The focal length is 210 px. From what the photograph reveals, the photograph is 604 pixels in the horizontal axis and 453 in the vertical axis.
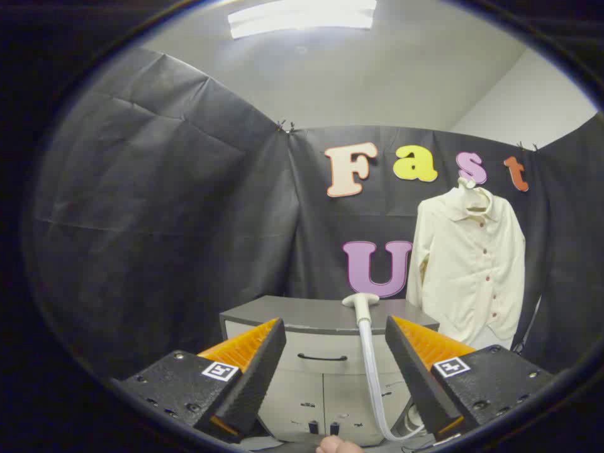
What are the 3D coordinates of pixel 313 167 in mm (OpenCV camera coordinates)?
(48, -350, 1019)

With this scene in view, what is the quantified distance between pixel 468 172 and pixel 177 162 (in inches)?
51.74

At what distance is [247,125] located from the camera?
0.77 meters

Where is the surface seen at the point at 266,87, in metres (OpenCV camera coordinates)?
(-0.479, -1.724, 1.727)

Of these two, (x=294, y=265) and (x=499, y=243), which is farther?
(x=294, y=265)

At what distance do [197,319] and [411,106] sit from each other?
2.93 m

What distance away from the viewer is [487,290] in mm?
400

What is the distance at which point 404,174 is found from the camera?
0.90 metres

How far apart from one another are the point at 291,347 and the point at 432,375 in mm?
420

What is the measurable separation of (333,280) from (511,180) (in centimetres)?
127.8

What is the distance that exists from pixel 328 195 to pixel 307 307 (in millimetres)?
610

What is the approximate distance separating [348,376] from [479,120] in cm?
296.5

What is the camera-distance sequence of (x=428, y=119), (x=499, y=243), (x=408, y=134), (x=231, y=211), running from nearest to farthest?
(x=499, y=243) < (x=231, y=211) < (x=408, y=134) < (x=428, y=119)

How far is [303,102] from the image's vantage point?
1.95m

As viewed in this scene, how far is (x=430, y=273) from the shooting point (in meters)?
0.48

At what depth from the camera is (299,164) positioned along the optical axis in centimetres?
103.9

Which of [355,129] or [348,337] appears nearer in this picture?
[348,337]

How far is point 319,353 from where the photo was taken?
1.228ft

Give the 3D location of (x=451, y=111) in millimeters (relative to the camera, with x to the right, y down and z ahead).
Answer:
(1858, -1825, 1776)

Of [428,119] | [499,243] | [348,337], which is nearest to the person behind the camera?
[348,337]

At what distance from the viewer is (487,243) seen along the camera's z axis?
449 mm

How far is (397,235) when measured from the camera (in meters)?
0.85
